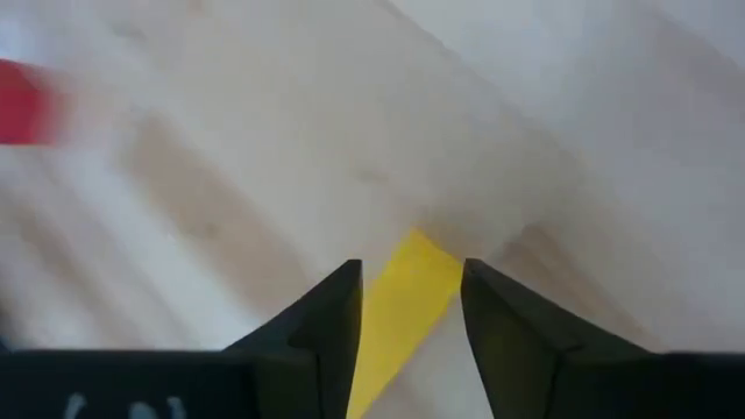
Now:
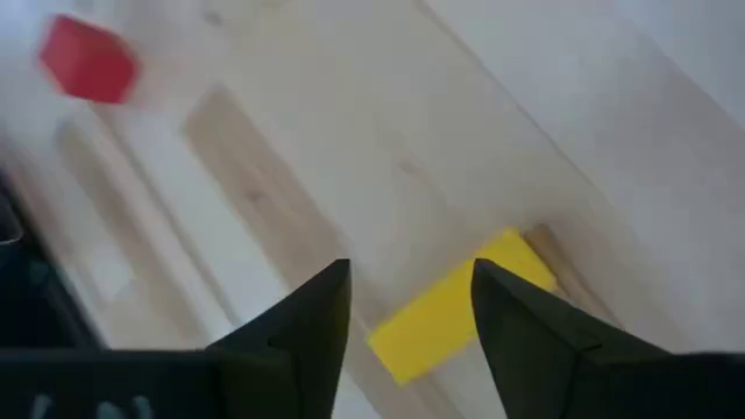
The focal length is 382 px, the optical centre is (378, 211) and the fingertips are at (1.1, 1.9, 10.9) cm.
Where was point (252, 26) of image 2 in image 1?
[178, 39]
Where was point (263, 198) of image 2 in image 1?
[215, 229]
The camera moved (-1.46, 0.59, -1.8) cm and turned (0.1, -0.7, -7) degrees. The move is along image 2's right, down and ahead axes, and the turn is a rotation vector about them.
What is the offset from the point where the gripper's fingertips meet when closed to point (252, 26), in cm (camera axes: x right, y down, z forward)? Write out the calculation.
In image 1: (178, 39)
Lens distortion: small
Without the rotation = (178, 39) rotated by (-0.1, 0.7, 7) degrees = (206, 18)
Parallax in x = 206 - 252 = -46 px
Pixels from centre = 206 - 378 = -172 px
Depth = (focal length * move right - pixels from centre * move ahead) / parallax = (382 * (-1.46) - (-172) * (-1.8)) / (-46) = (-557.72 - 309.6) / (-46) = -867.32 / (-46) = 18.9 cm
Right of the camera ≈ -6.3 cm
Down from the camera ≈ -9.3 cm
Offset = (right, down, depth) - fingertips = (-6.3, -9.3, 18.9) - (1.1, 1.9, 10.9) = (-7.4, -11.2, 8.0) cm
Between the fingers? no
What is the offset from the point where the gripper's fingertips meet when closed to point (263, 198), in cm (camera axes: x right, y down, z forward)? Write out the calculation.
In image 1: (215, 229)
Lens distortion: small
Without the rotation = (215, 229) rotated by (-0.1, 0.7, 7) degrees = (219, 210)
Parallax in x = 219 - 263 = -44 px
Pixels from centre = 219 - 378 = -159 px
Depth = (focal length * move right - pixels from centre * move ahead) / parallax = (382 * (-1.46) - (-159) * (-1.8)) / (-44) = (-557.72 - 286.2) / (-44) = -843.92 / (-44) = 19.2 cm
Right of the camera = (x - centre x) * depth / focal length = (263 - 378) * 19.2 / 382 = -5.8 cm
Down from the camera = (y - centre y) * depth / focal length = (198 - 211) * 19.2 / 382 = -0.7 cm
Offset = (right, down, depth) - fingertips = (-5.8, -0.7, 19.2) - (1.1, 1.9, 10.9) = (-6.9, -2.6, 8.3) cm
Between the fingers? no
